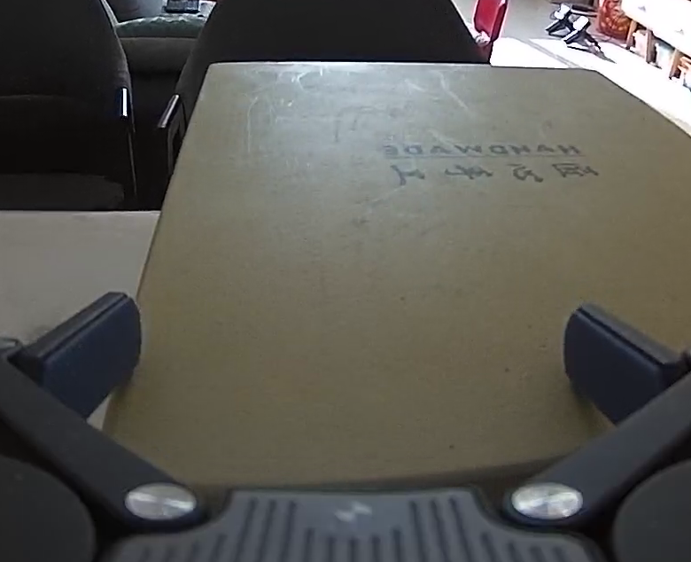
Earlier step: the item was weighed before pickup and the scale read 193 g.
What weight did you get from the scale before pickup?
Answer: The scale read 193 g.
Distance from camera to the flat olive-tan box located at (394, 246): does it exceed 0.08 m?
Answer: Yes
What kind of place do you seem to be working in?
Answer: Indoors, at a table with chairs
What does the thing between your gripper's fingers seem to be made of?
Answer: It seems to be made of cardboard.
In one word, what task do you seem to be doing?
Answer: Grasping
